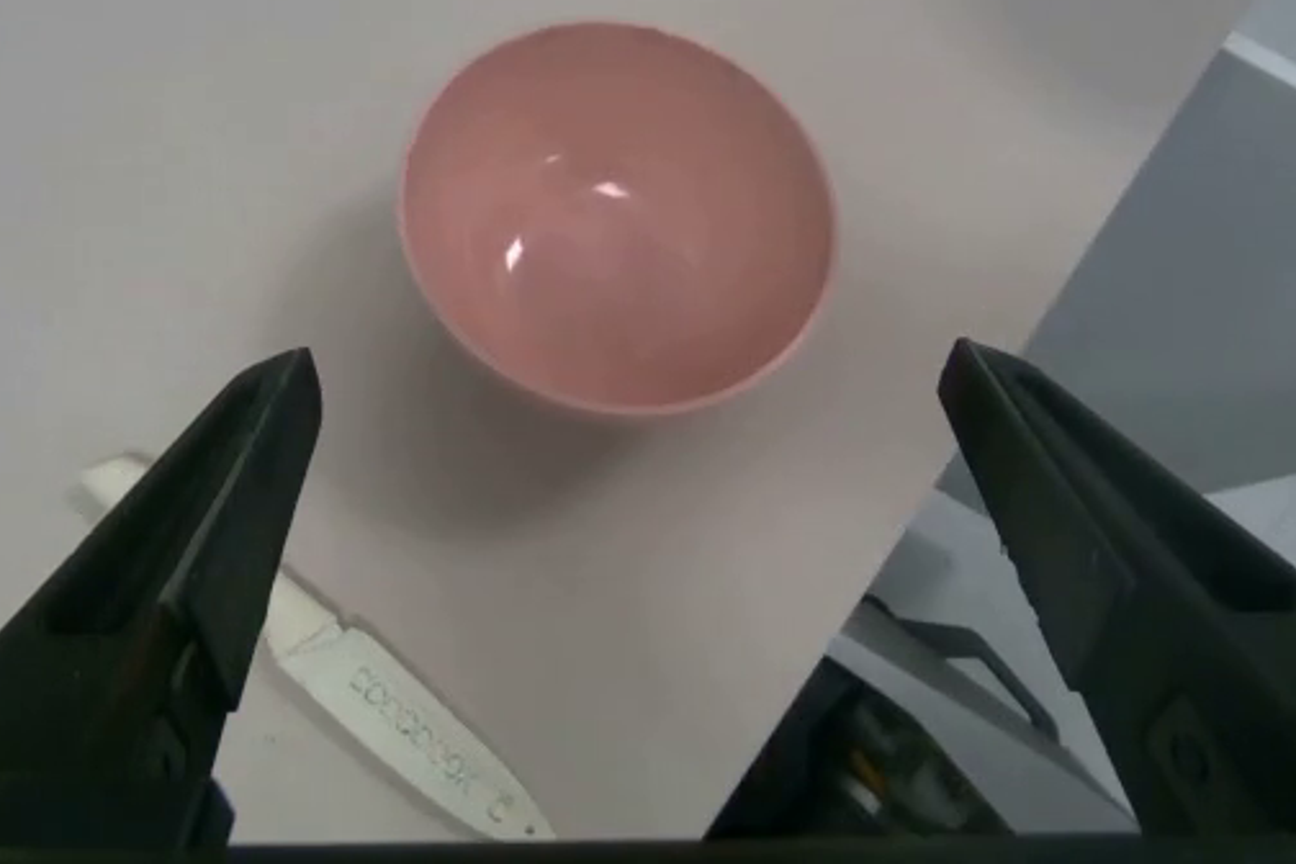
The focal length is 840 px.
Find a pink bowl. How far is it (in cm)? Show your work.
Pixel: (615, 217)
Edges: (617, 24), (617, 412)
Size in the image = 412 - 24 = 388 px
Real size ~ 13.2 cm
Depth = focal length * real size / size in the image = 840 * 13.2 / 388 = 28.6 cm
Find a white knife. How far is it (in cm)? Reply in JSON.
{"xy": [384, 698], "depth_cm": 25.6}
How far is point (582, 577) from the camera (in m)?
0.277
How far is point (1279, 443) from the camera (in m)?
0.615
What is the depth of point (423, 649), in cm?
26.2
